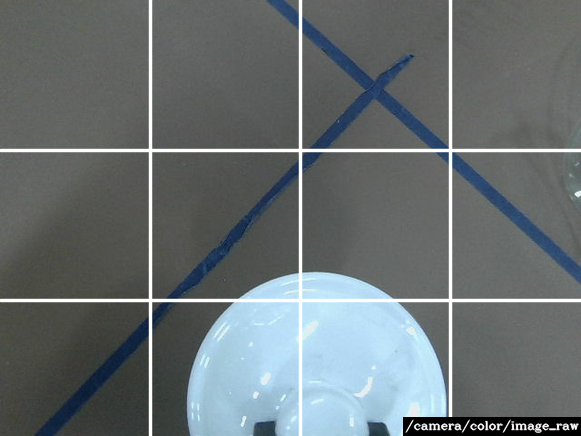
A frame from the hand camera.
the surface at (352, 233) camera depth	0.301 metres.
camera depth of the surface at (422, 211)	0.305 metres.
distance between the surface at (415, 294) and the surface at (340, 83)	0.164 metres.
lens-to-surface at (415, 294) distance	0.298 metres.
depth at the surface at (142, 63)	0.309 metres.
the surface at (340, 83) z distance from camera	0.314 metres.
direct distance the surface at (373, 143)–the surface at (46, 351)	0.269 metres.
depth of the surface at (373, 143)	0.309 metres.
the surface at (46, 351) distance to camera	0.283 metres.
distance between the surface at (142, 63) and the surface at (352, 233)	0.198 metres.
